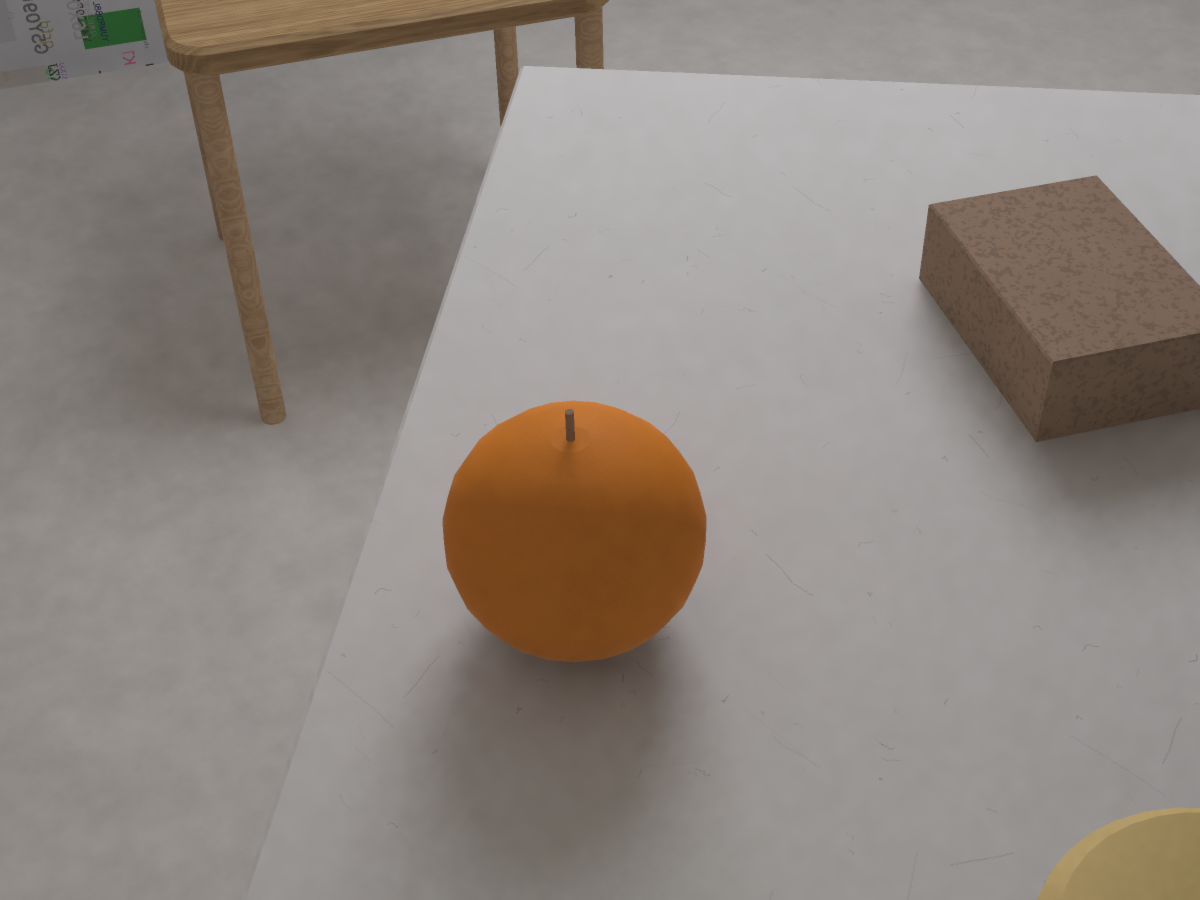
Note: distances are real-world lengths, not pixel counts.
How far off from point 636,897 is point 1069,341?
0.24m

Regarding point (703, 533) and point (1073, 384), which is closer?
point (703, 533)

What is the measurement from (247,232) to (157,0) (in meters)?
0.24

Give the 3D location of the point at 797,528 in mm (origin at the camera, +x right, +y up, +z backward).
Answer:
(65, -26, -533)

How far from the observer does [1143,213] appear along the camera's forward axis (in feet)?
2.19

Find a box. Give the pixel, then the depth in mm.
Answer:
(1066,305), 562 mm

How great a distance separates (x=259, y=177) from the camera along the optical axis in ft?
7.21

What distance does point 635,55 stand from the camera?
2428 mm

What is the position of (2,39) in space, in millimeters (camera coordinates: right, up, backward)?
(-863, 593, -2347)

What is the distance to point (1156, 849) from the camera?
0.31m

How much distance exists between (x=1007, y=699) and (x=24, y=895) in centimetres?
111.1

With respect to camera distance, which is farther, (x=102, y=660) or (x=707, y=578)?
(x=102, y=660)

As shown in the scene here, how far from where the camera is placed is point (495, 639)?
50.0 centimetres

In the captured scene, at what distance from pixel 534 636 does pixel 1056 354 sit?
207 millimetres

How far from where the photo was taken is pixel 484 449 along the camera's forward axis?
468 millimetres

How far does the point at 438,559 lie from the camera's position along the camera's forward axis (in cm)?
52.6

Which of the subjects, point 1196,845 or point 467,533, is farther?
point 467,533

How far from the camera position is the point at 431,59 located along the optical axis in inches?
95.76
